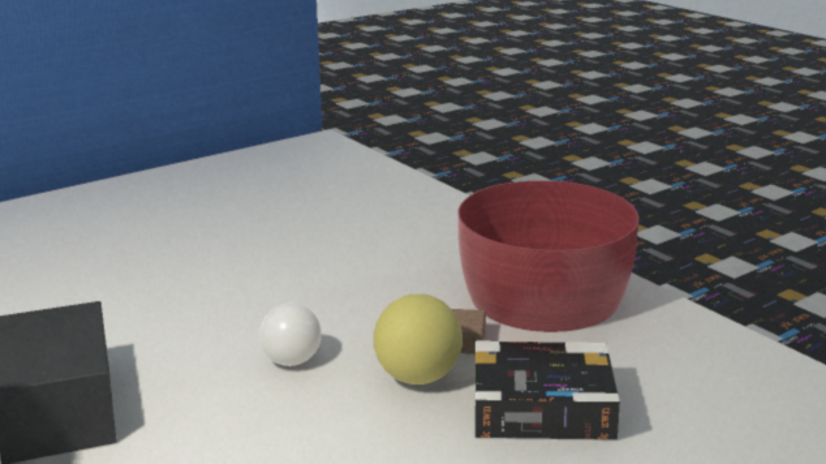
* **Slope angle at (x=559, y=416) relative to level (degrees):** 90 degrees
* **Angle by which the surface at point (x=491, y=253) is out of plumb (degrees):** 1 degree
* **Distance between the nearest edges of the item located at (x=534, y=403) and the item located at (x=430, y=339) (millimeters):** 9 millimeters
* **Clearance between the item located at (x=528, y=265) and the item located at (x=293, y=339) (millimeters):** 116 millimeters
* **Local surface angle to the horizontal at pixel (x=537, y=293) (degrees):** 83 degrees
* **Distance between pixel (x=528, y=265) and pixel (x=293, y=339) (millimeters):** 163 millimeters
